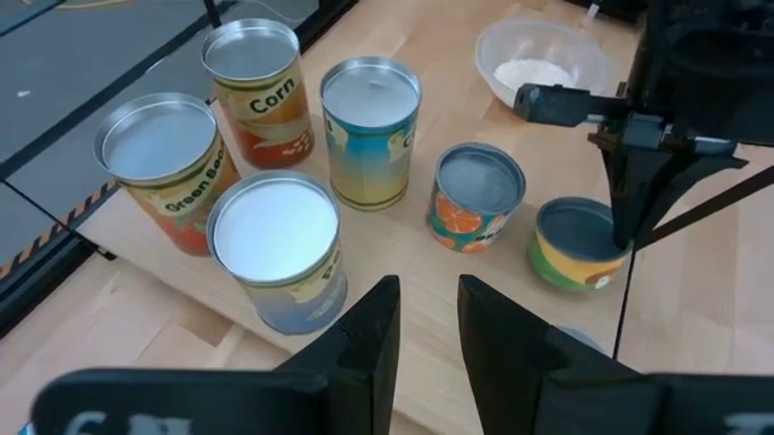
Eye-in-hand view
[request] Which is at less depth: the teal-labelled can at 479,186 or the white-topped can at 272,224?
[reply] The white-topped can.
